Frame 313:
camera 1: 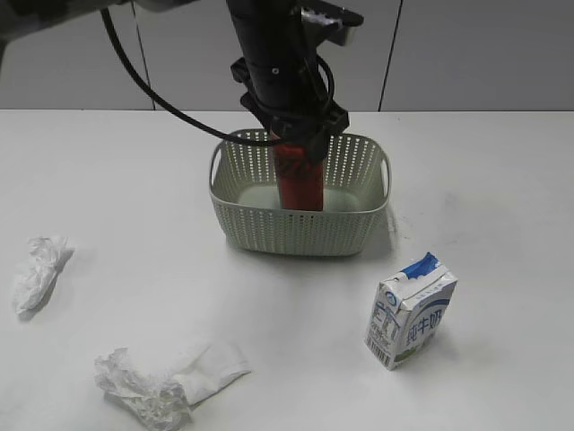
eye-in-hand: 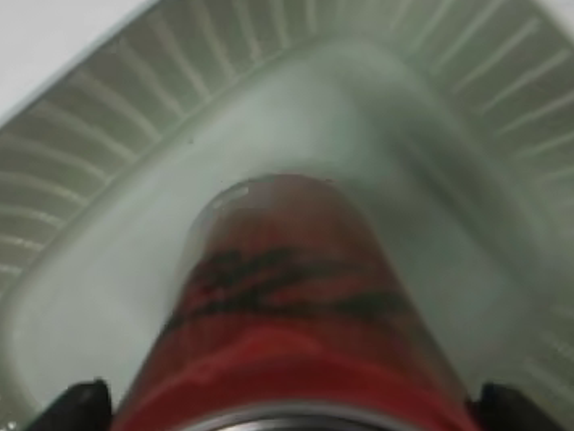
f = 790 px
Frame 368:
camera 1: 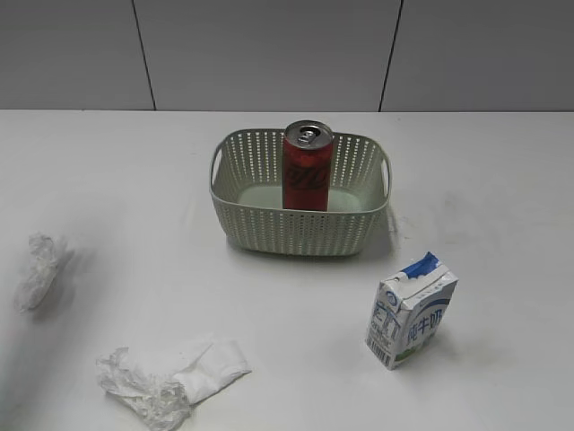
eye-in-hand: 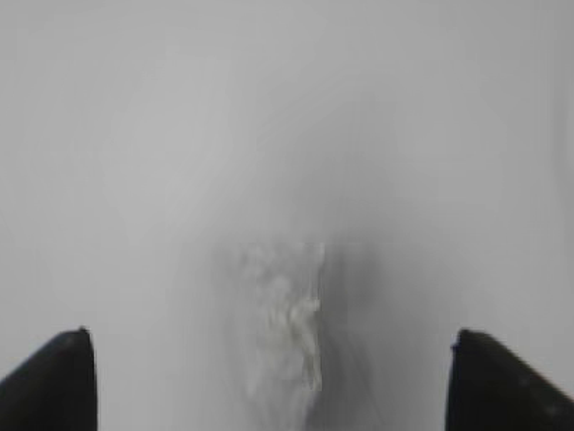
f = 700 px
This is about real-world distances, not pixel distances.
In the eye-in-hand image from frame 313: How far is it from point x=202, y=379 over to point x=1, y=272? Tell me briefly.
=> Between point x=202, y=379 and point x=1, y=272, the distance is 16.4 centimeters.
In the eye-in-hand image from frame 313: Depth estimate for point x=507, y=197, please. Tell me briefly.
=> The z-distance from the camera to point x=507, y=197 is 25.6 centimeters.
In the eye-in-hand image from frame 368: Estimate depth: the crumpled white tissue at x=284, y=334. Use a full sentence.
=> The crumpled white tissue at x=284, y=334 appears at a camera distance of 34.9 centimeters.
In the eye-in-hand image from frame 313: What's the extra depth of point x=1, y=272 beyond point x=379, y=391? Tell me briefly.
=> Relative to point x=379, y=391, point x=1, y=272 is further back by 15.0 centimeters.
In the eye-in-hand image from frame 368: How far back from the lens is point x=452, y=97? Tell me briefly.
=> The camera sees point x=452, y=97 at a depth of 36.6 centimeters.
